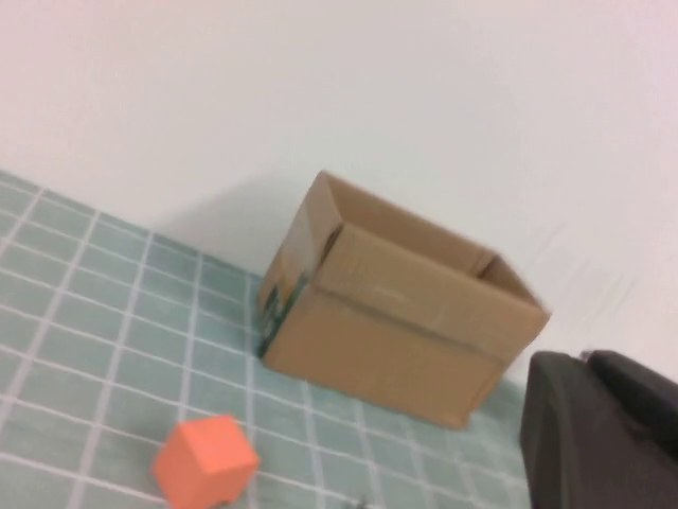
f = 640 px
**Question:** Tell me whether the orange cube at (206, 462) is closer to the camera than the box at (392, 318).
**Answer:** Yep.

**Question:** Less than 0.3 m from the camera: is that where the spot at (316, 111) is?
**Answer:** Nope.

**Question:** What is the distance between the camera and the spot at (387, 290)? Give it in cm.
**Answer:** 47.8 cm.

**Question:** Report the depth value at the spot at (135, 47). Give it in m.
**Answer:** 0.532 m.

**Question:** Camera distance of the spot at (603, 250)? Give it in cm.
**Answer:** 66.7 cm.

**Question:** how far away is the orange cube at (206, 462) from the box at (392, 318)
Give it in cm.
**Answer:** 20.5 cm.

